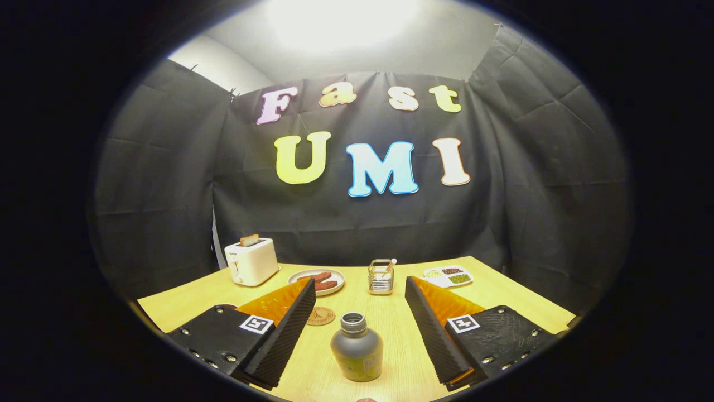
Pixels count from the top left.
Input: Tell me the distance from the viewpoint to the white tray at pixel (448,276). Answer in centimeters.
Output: 51.9 cm.
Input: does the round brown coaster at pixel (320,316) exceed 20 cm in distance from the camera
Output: Yes.
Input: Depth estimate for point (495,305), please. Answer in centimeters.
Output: 30.5 cm.
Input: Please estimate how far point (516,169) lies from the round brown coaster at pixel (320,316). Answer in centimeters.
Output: 97.4 cm.
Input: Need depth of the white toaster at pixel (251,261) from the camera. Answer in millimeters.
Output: 545 mm.
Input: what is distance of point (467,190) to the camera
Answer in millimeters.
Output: 774 mm.
